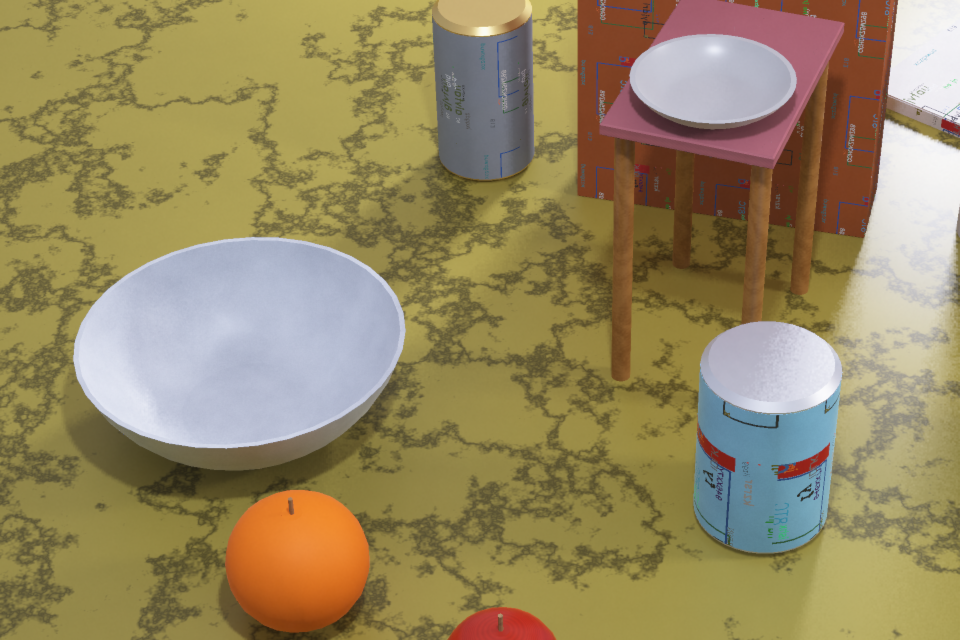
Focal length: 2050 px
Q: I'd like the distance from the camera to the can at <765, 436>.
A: 1.06 m
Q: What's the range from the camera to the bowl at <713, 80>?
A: 1.14 m
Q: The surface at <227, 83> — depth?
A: 1.51 m
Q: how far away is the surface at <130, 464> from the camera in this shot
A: 1.19 m
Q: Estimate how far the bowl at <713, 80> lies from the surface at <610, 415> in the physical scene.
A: 0.21 m
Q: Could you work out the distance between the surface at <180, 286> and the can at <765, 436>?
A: 0.39 m
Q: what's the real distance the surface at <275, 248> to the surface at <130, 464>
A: 0.16 m
